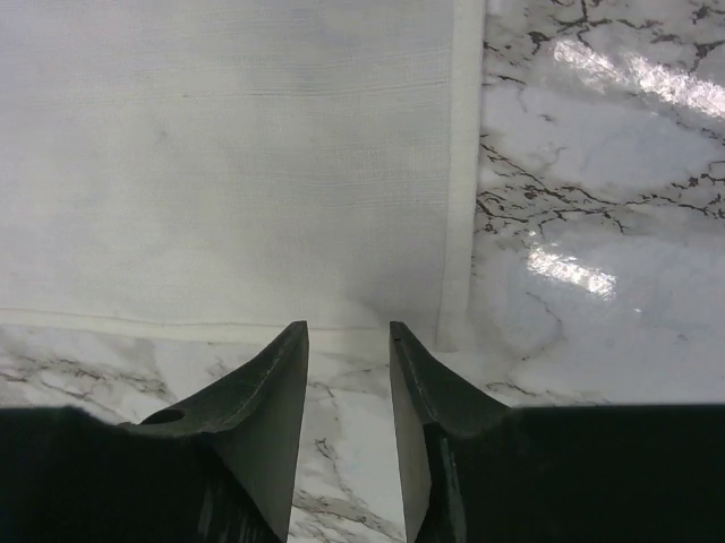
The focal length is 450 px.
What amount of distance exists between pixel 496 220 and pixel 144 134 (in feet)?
0.435

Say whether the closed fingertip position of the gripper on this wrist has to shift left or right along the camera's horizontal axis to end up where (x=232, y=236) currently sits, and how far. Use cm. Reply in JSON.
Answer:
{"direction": "left", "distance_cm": 4.6}

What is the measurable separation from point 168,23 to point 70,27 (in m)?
0.040

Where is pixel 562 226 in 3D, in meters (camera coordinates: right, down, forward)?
(0.063, -0.015, 0.142)

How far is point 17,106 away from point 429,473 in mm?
207

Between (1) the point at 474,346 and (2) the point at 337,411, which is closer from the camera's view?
(1) the point at 474,346

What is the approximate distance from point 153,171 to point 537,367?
16.5 centimetres

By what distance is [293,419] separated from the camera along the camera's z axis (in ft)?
0.409

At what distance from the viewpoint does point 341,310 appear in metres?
0.177

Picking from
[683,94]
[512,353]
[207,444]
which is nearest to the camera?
[207,444]

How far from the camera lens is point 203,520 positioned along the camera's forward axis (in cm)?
6.3

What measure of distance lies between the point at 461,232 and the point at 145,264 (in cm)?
13.5

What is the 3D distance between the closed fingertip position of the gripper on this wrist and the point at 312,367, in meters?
0.052

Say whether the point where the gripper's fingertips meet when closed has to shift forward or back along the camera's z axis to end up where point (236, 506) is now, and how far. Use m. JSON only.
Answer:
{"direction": "back", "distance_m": 0.077}

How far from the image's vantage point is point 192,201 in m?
0.173

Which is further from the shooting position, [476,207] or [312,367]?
[312,367]

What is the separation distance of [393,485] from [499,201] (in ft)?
0.477

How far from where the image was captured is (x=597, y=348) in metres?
0.157

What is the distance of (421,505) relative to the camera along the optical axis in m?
0.079

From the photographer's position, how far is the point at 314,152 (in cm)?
15.2

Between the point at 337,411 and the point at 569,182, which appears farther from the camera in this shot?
the point at 337,411

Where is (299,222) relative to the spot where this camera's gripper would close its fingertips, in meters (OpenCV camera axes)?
(-0.018, -0.039, 0.016)

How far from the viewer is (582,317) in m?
0.153

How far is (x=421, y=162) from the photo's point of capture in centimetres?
14.5

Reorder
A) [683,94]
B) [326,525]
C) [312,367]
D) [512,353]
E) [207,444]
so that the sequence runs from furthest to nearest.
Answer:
[326,525] → [312,367] → [512,353] → [683,94] → [207,444]

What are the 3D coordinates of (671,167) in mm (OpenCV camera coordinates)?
(89, -31, 128)

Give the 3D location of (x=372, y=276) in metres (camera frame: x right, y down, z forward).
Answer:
(0.002, 0.001, 0.167)
